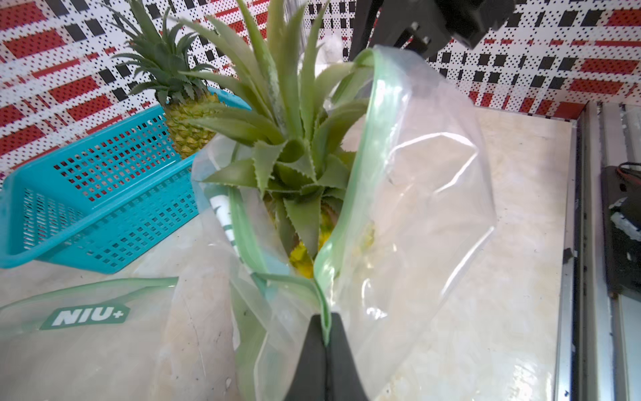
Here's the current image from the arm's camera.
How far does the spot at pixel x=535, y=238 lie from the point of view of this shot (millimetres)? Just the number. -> 282
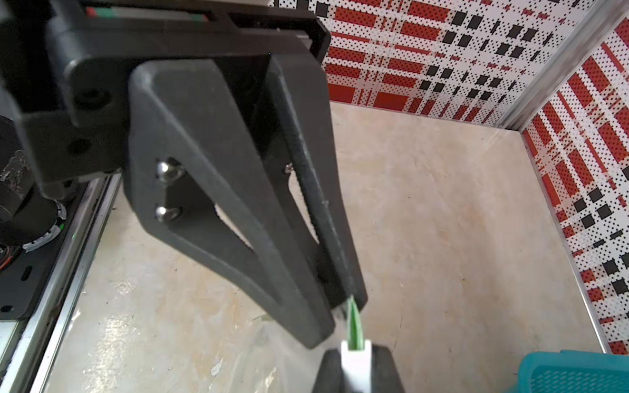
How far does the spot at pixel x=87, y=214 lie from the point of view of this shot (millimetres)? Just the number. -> 440
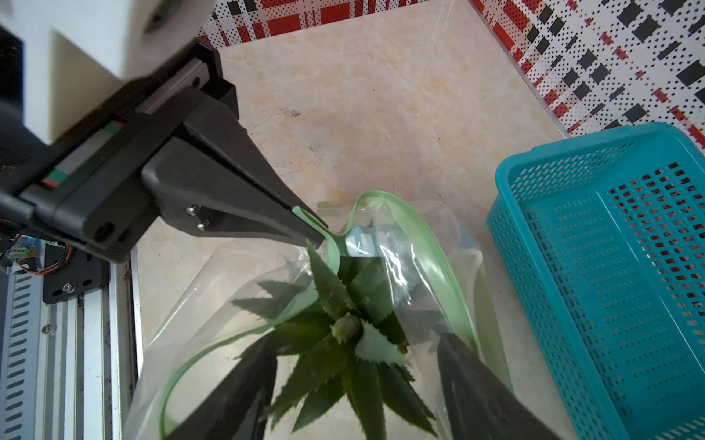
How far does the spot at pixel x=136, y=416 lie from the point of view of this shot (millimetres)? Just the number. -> 285
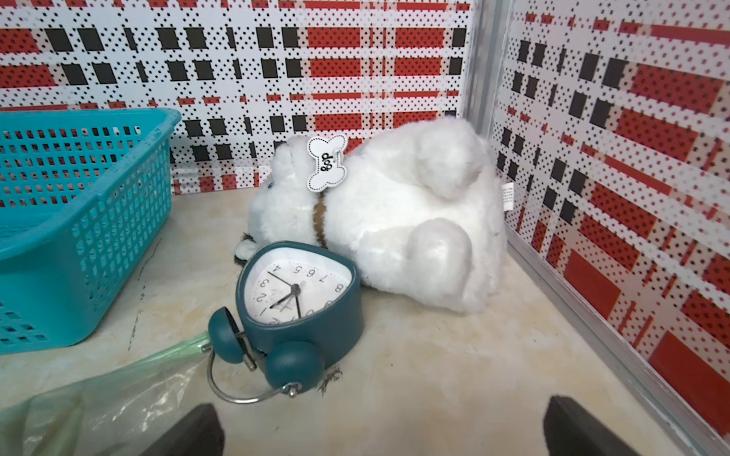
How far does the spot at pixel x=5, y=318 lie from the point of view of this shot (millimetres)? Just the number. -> 233
